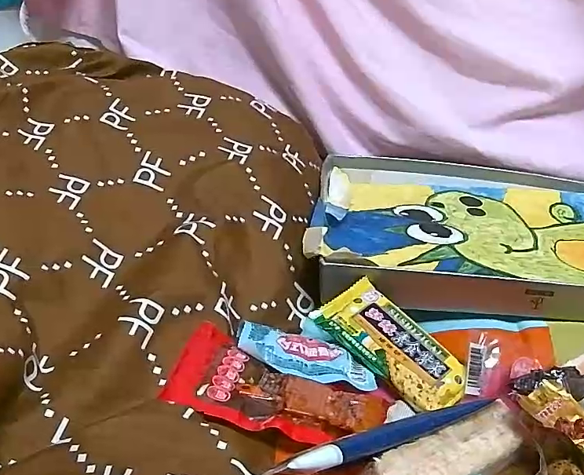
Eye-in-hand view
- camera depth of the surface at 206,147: 49.2cm
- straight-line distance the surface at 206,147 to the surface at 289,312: 15.8cm
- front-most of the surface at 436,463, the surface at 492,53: the surface at 436,463
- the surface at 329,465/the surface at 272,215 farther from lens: the surface at 272,215
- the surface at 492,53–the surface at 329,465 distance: 56.4cm
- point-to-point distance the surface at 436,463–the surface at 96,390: 19.0cm
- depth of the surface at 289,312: 44.3cm
